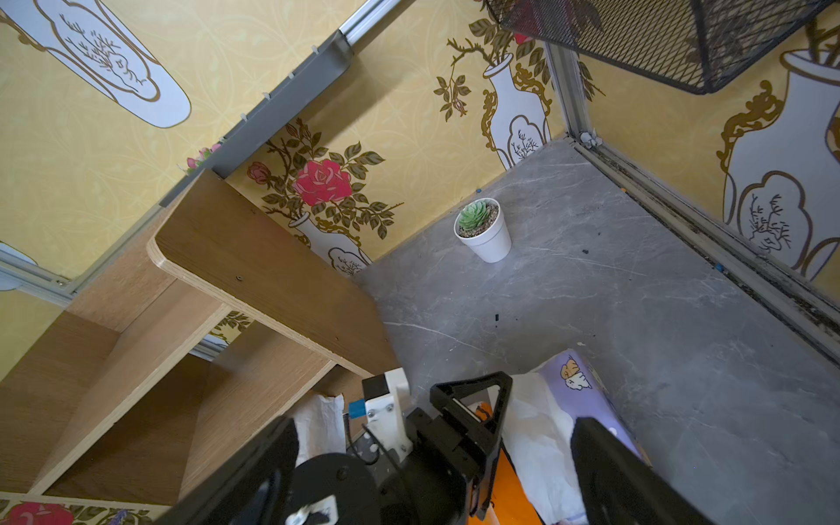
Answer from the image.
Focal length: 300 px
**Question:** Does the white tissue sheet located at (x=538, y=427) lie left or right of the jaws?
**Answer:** Right

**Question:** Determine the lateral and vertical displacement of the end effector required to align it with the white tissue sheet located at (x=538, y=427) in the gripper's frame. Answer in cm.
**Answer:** 11.3 cm to the right / 19.3 cm down

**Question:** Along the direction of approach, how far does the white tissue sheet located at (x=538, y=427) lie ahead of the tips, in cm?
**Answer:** 14.4 cm

